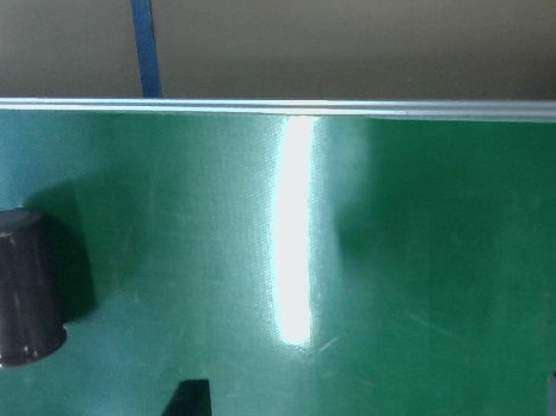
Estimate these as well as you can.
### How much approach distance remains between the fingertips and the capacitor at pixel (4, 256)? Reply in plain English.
Depth-wise, along the approach, the capacitor at pixel (4, 256) lies in front of the fingers by 32 mm.

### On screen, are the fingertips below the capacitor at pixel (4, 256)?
Yes.

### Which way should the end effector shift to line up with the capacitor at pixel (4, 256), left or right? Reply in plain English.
The lateral correction needed for the capacitor at pixel (4, 256) is to the left.

